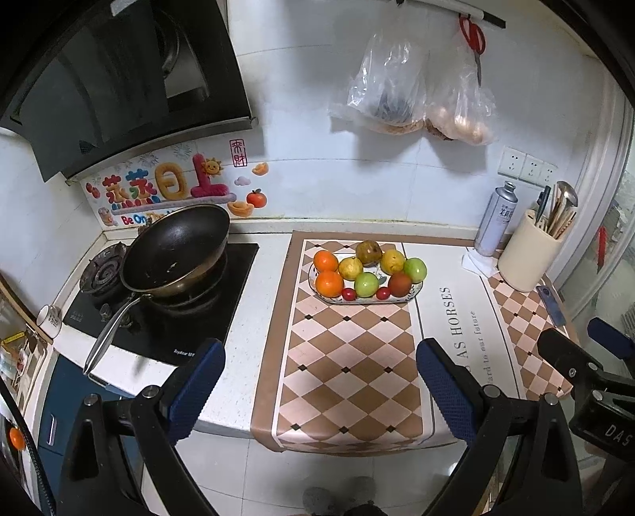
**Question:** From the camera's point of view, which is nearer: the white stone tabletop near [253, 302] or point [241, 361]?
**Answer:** The closer one is point [241, 361].

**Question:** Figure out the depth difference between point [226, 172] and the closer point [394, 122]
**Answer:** 8.0 in more distance.

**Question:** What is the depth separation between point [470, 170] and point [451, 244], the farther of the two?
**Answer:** Estimated 5.5 in.

